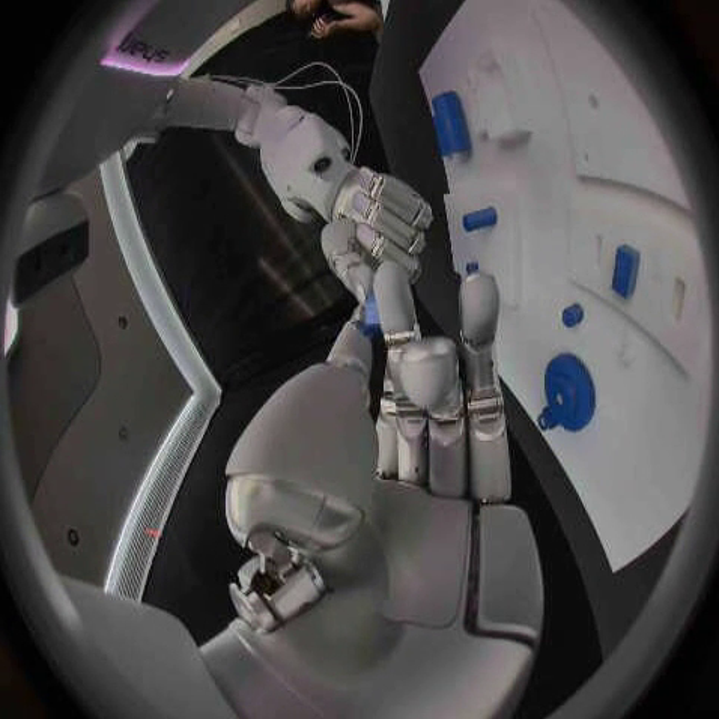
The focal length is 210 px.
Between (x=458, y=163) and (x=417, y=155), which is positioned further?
(x=417, y=155)

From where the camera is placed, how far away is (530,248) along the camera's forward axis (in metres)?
0.143

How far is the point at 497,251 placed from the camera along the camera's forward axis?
188 mm

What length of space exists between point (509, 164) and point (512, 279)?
0.098 m

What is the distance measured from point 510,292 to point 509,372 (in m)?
0.107

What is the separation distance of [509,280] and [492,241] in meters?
0.041

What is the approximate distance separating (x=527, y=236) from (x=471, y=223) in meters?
0.058

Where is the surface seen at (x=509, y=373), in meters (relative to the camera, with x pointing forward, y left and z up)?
(0.249, -0.220, -0.016)

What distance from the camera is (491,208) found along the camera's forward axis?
16.5 cm

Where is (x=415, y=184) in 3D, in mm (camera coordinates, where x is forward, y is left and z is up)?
(408, -134, 339)

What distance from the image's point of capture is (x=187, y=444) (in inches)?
42.69

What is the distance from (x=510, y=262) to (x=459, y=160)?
138mm

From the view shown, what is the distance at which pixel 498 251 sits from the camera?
0.185m

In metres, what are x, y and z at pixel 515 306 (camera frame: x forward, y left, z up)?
(0.195, -0.185, 0.052)

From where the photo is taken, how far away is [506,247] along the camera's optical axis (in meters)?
0.170

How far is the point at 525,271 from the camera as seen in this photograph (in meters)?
0.161

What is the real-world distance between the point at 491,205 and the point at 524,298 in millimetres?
90

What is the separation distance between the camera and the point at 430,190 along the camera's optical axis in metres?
0.342

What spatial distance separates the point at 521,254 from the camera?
6.24 inches

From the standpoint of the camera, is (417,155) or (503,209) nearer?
(503,209)
